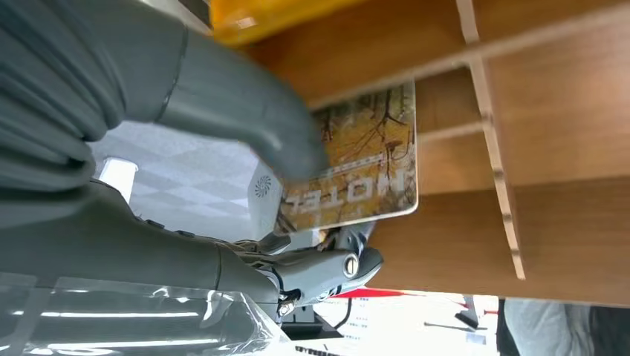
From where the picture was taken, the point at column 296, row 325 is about 1103 mm away.
